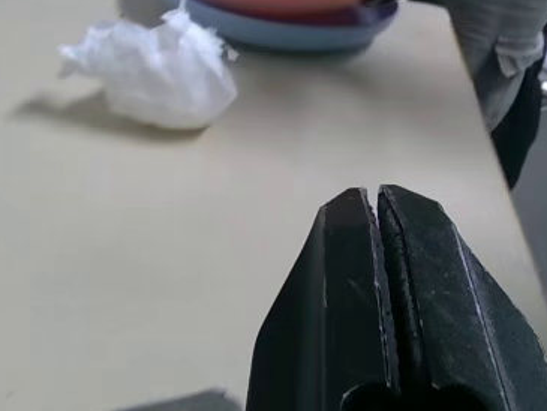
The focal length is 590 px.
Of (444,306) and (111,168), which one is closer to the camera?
(444,306)

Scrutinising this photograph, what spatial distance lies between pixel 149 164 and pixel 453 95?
21.4cm

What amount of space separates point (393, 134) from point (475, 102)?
8.7 cm

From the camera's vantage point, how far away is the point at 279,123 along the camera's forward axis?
325mm

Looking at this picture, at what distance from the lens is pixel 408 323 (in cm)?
6.5

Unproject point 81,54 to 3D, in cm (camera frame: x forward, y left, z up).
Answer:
(28.7, 9.1, 7.3)

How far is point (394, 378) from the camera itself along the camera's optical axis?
0.061m

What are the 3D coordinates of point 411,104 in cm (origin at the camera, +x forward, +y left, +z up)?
(36.7, -8.7, 6.4)

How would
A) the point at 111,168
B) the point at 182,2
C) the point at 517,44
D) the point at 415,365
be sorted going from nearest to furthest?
the point at 415,365 < the point at 111,168 < the point at 182,2 < the point at 517,44

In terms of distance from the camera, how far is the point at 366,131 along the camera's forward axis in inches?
13.10

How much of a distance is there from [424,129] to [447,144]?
17 millimetres

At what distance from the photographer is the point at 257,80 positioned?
36.0cm

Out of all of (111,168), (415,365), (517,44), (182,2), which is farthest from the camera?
(517,44)

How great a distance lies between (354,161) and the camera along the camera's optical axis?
30.8 centimetres

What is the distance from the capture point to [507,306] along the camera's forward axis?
70mm

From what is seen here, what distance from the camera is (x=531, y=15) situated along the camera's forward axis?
74.4 cm

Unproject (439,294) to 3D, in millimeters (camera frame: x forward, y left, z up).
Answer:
(67, -19, -10)

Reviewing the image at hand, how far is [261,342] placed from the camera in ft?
0.224

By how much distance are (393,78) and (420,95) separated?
0.077 ft

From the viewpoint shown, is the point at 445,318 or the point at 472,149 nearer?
the point at 445,318

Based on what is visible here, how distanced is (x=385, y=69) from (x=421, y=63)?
0.128 feet

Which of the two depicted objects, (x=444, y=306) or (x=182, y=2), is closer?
(x=444, y=306)

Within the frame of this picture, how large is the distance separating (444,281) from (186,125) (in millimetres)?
248
